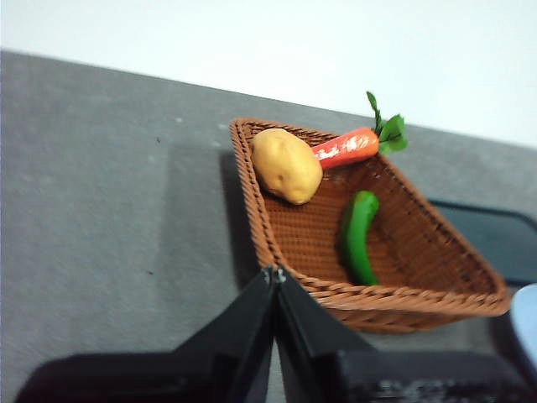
Q: Sideways move to line up with the potato at (x=285, y=164), please. Give it in metres. Round it.
A: right: 0.01 metres
Q: Need the left-right offset of the pepper at (x=358, y=238) wrt the fingertips.
Options: left: 0.08 metres | right: 0.08 metres
A: right: 0.08 metres
Q: I need to center on the carrot at (x=346, y=147). Shift left or right?
Options: left | right
A: right
Q: I need the approach-axis distance from the fingertips to the potato at (x=285, y=164).
Options: 0.49 metres | 0.25 metres | 1.85 metres | 0.95 metres
A: 0.25 metres
Q: Question for the scene: gripper goes 0.06 metres ahead in its facing direction — is the wicker basket at (x=277, y=253) still beyond it?
Options: Yes | No
A: Yes
